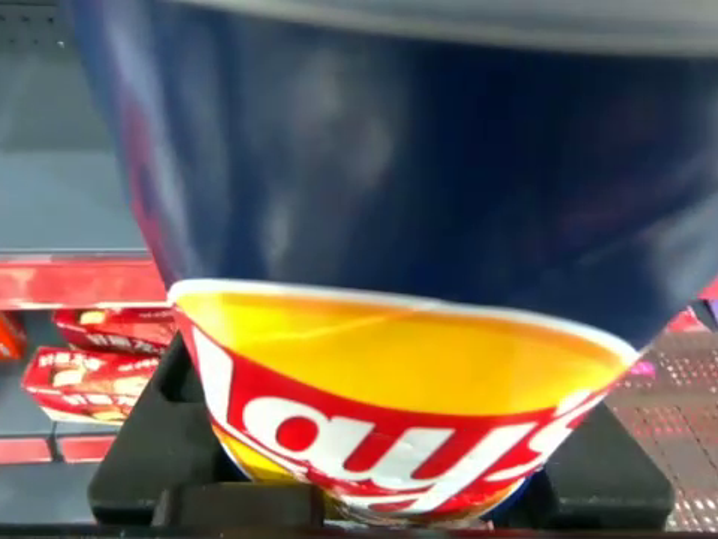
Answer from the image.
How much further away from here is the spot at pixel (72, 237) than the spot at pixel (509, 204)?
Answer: Roughly 30.5 centimetres.
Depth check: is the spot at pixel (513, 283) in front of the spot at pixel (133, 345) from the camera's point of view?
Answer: Yep.
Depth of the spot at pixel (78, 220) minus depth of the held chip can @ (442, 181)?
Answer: Roughly 31.5 centimetres.
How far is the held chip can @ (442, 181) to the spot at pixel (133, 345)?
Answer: Roughly 68.9 centimetres.
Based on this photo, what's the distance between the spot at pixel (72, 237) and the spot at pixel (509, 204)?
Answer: Roughly 38.0 centimetres.
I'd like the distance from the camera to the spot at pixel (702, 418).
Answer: Roughly 51.1 centimetres.
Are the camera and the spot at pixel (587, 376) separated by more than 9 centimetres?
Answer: Nope.
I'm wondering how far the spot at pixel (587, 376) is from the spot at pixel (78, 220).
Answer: Roughly 38.6 centimetres.
